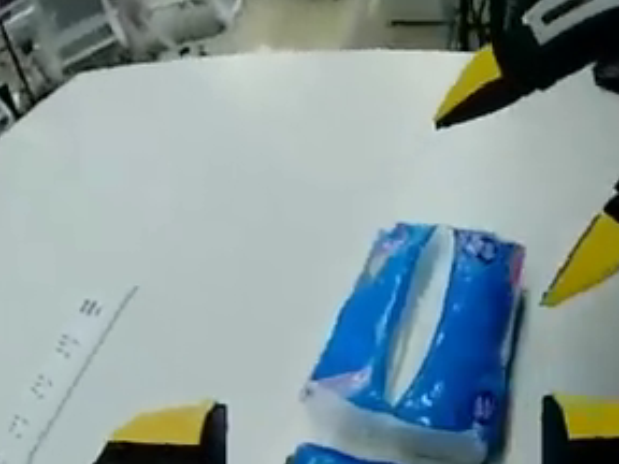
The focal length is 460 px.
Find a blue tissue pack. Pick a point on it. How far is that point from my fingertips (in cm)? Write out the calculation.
Where the fingertips would meet: at (363, 380), depth: about 12.4 cm
Blue tissue pack: at (409, 374), depth: about 20.4 cm
Ahead = object depth - fingertip depth = 20.4 - 12.4 = 8.0 cm
Right of the fingertips: about 2.0 cm
Down from the fingertips: about 3.0 cm
Total distance = sqrt(ahead^2 + right^2 + down^2) = sqrt(8.0^2 + 2.0^2 + 3.0^2) = 8.8 cm
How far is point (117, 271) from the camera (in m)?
0.354
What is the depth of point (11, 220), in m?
0.440
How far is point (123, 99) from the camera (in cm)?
63.9
